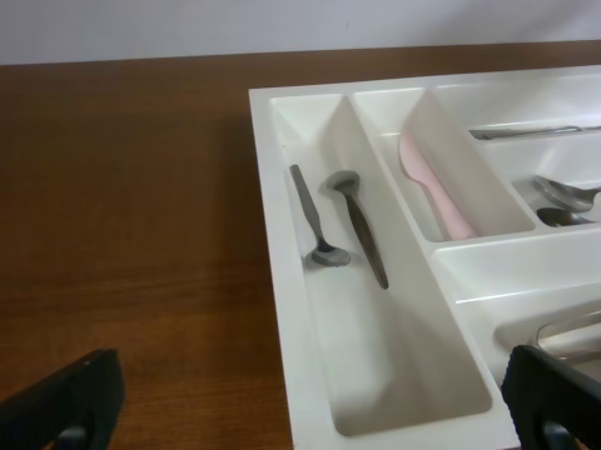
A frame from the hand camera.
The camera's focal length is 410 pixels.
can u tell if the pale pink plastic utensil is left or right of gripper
right
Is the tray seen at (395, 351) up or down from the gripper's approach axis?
down
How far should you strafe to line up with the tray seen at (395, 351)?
right by 49 mm
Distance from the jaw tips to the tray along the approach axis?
~120 mm
